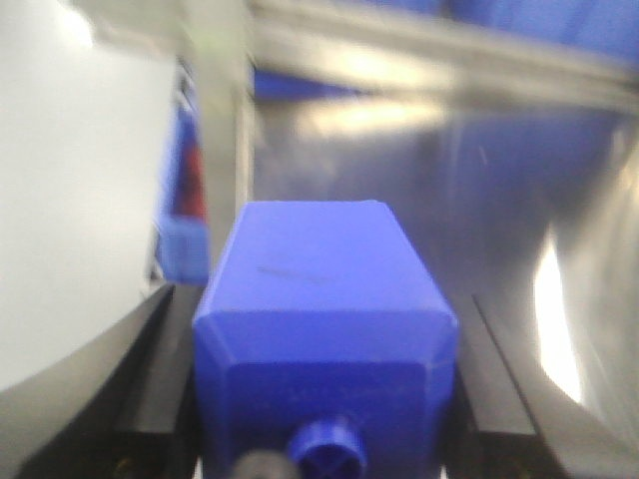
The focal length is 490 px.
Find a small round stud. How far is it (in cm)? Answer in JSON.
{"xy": [329, 439], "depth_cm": 7.5}
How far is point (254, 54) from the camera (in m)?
0.53
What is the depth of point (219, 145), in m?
0.54
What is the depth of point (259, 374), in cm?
7.6
